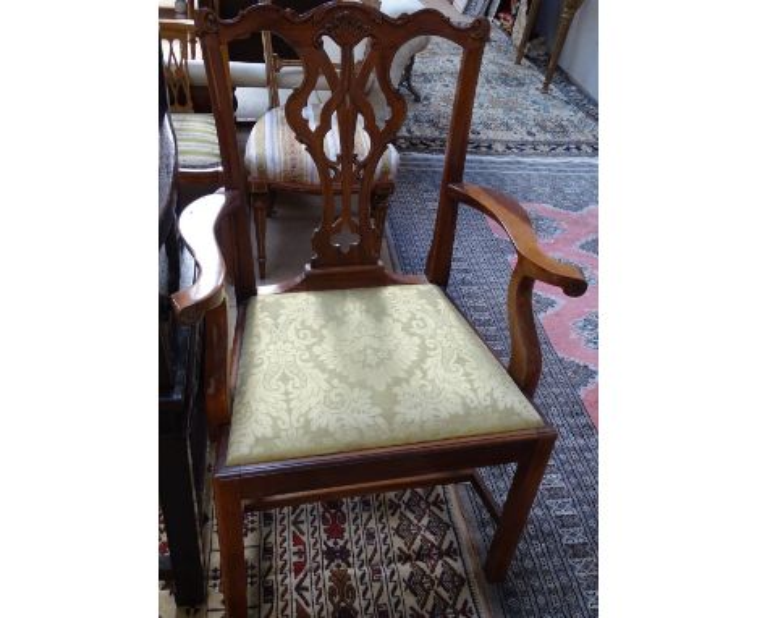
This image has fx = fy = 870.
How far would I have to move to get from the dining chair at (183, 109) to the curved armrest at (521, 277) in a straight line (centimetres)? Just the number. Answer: 140
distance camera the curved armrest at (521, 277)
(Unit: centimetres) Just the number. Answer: 158
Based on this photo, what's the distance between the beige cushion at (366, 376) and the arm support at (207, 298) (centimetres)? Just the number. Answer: 34
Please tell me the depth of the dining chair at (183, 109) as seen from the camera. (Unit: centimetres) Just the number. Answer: 257
